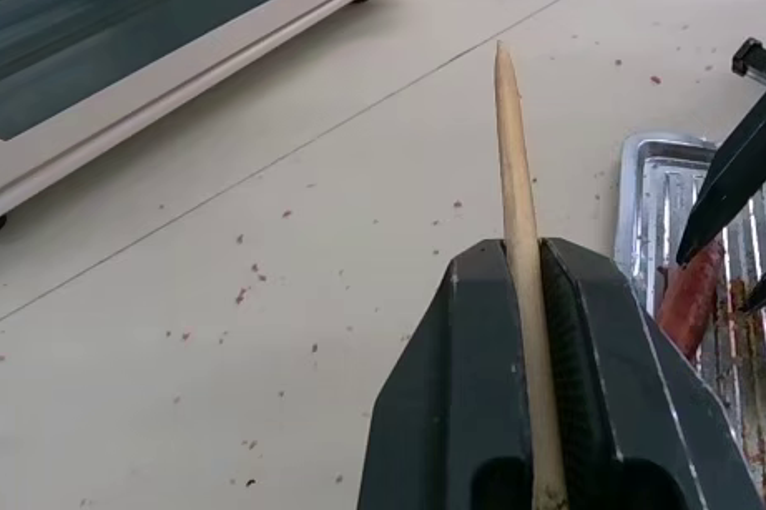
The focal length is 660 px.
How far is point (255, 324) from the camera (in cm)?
25.9
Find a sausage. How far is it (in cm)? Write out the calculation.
Pixel: (685, 311)
Edge pixels: (665, 289), (715, 304)
Size in pixels = sqrt((715 - 665)**2 + (304 - 289)**2) = 52 px
True size ~ 1.9 cm
Distance = focal length * true size / size in pixels = 660 * 1.9 / 52 = 24.1 cm
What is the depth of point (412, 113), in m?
0.36
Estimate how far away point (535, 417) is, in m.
0.07
